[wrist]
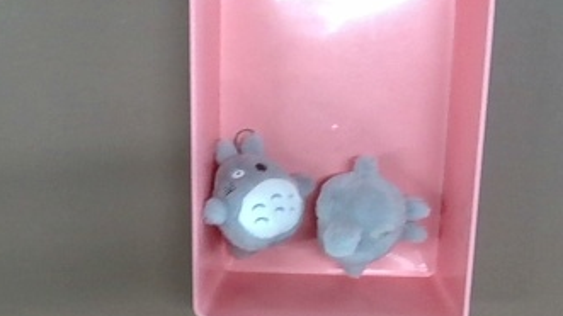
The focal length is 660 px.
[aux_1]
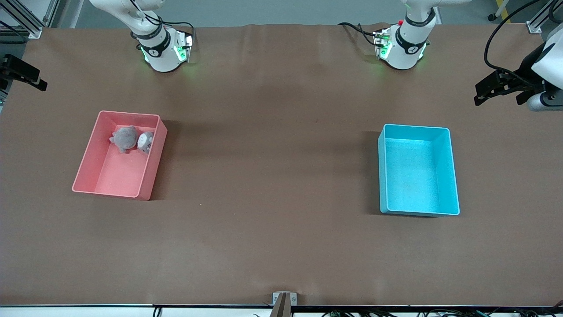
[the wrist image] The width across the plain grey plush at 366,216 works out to 89 mm.
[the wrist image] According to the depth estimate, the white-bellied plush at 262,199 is 589 mm from the camera.
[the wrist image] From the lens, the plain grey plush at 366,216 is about 590 mm away.
